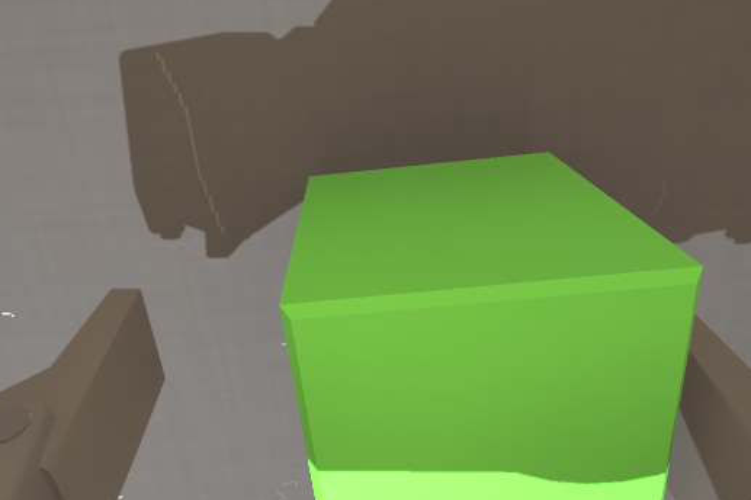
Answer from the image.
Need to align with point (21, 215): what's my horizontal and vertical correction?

About 8.1 centimetres left and 0.7 centimetres up.

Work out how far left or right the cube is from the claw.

It's 1.0 centimetres right.

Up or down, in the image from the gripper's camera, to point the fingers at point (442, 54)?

The gripper should go up.

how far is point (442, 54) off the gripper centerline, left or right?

From here, 1.1 centimetres right.

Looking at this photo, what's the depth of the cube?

It's roughly 6.2 centimetres from the lens.

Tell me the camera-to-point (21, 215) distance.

11.0 centimetres.

